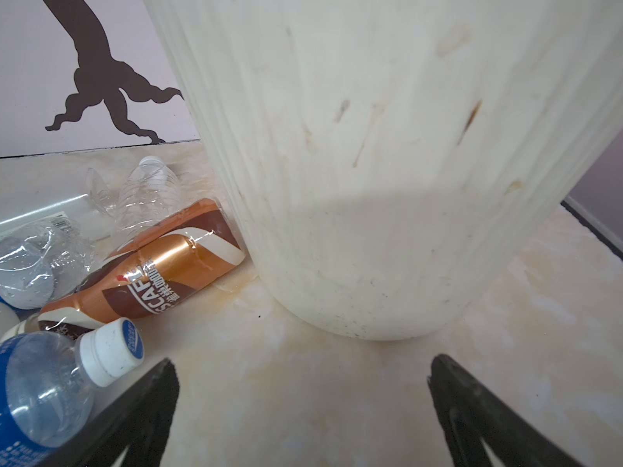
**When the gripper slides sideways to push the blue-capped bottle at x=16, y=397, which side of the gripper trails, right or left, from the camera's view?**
Right.

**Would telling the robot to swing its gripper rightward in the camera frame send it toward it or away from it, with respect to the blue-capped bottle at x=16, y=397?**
Away from it.

